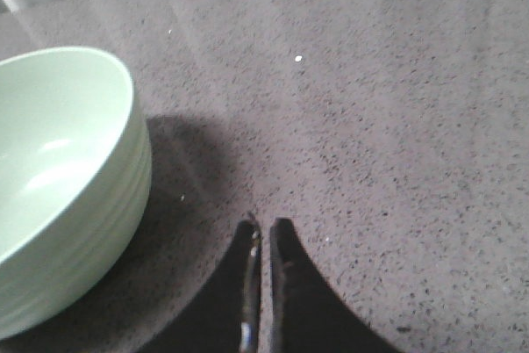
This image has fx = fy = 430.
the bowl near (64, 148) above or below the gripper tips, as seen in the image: above
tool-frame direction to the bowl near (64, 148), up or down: down
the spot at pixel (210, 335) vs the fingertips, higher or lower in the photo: lower
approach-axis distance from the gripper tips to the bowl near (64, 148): 0.206 m
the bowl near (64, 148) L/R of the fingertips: left
